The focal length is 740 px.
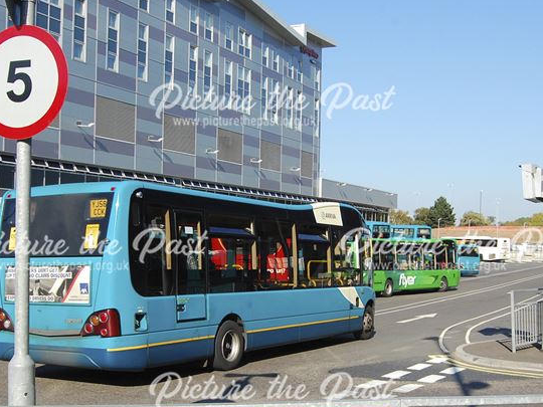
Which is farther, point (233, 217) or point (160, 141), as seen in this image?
point (160, 141)

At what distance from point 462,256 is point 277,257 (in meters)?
47.5

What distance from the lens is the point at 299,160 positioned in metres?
65.1

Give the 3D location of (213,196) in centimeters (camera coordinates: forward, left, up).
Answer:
(1247, 97, 11)

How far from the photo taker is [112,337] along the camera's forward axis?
386 inches

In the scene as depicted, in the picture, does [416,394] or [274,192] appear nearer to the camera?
[416,394]

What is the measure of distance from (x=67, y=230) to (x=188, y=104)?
41732mm

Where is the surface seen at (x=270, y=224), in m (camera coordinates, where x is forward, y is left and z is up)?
(13.71, 0.01, -0.39)

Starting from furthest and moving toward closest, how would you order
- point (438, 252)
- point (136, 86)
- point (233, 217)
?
point (136, 86), point (438, 252), point (233, 217)

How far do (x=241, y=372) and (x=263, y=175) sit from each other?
4755 centimetres

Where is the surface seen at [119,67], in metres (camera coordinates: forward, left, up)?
(45.27, 9.14, 8.12)

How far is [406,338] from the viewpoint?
17.3m

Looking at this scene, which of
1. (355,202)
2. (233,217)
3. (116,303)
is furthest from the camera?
(355,202)

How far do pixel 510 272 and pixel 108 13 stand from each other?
135 ft

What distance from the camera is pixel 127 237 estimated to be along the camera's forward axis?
1027cm

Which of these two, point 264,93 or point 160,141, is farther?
point 264,93

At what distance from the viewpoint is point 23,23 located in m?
4.75

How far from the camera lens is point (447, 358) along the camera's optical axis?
13.9m

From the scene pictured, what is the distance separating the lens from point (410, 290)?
3727 centimetres

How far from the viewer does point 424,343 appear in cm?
1632

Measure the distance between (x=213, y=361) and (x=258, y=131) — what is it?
4796 cm

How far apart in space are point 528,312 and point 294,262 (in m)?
4.77

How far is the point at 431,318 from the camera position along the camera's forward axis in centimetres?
2299
